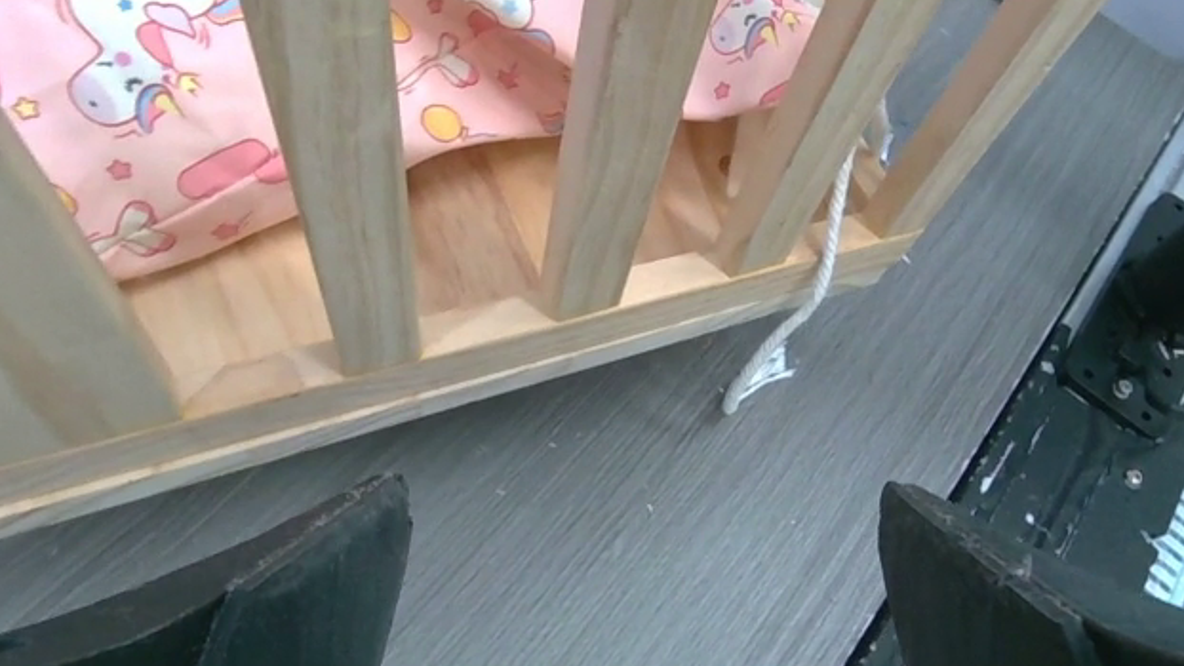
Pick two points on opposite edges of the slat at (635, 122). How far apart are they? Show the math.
Physical span ≈ 2.9 cm
Edge pixels: (569, 102), (674, 134)
Span in the image = sqrt((674 - 569)^2 + (134 - 102)^2) = 110 px
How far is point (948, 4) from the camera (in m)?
0.624
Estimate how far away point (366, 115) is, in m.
0.171
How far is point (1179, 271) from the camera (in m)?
0.474
